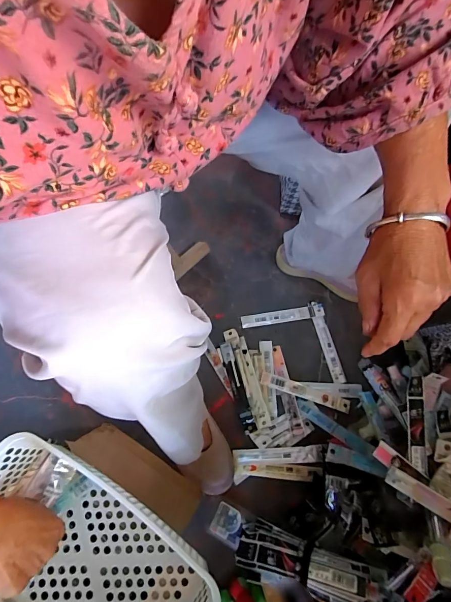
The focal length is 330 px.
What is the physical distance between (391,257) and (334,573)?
442 mm

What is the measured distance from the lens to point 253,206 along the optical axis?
0.819 metres

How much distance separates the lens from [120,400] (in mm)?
218

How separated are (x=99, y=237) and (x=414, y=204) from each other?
0.793 feet

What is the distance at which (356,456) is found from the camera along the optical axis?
522mm

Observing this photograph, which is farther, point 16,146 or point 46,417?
point 46,417

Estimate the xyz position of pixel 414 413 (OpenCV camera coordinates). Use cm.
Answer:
(28.4, 16.9, 50.0)

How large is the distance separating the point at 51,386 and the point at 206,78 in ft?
1.937

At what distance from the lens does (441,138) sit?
27.4 centimetres

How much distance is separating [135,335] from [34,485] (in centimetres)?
36.4

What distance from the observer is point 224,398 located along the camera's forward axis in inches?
24.82

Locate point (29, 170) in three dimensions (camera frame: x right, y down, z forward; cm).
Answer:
(-10.2, -6.8, 17.1)

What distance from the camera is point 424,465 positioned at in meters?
0.492

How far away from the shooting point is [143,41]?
133 millimetres

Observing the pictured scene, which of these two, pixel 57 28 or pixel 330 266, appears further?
pixel 330 266

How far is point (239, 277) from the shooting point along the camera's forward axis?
73.6 cm

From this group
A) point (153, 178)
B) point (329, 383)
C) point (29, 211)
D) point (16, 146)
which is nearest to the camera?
point (16, 146)

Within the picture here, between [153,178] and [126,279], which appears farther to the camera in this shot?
[153,178]

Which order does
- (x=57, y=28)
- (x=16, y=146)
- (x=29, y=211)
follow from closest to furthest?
(x=57, y=28) → (x=16, y=146) → (x=29, y=211)

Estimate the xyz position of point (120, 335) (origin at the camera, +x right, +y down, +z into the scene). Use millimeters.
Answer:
(-62, 21, 192)

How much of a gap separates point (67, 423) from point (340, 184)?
0.588 meters

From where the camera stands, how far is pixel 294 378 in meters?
0.660

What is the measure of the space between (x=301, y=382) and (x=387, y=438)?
171mm
